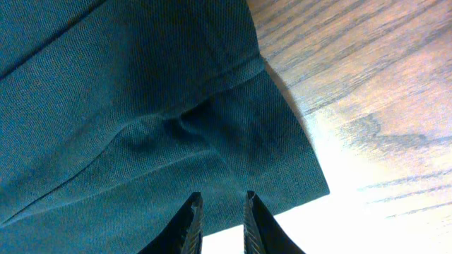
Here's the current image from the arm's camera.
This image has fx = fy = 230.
[INFO] TCP centering move for the dark cloth seen at column 148, row 119 (meters; count right and up as positive): [-0.038, 0.026]
[INFO] forward reach from the fingertips to the dark cloth seen at column 148, row 119 (meters): 0.034
